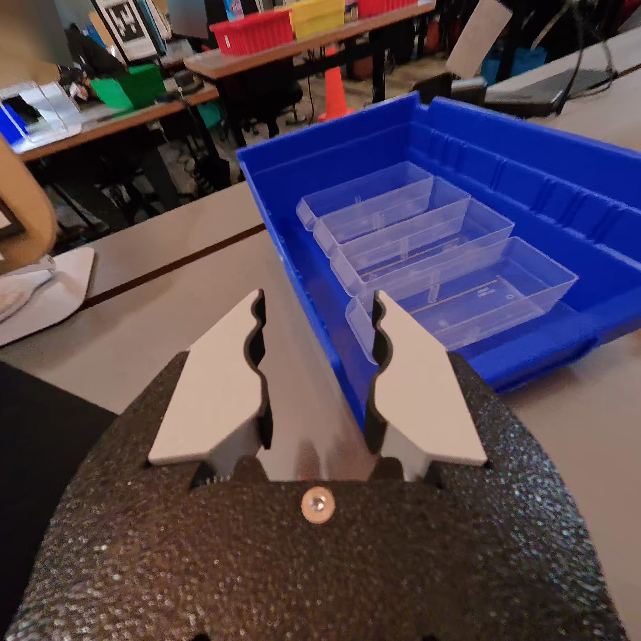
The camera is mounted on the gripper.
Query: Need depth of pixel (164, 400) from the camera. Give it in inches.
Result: around 2.9 in
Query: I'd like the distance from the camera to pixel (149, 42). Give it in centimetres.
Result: around 163.5 cm
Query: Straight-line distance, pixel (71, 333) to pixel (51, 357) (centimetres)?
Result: around 3.1 cm
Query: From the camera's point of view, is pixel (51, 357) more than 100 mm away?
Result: yes
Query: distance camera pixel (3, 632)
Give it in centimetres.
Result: around 10.4 cm
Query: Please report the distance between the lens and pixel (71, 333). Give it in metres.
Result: around 0.301 m
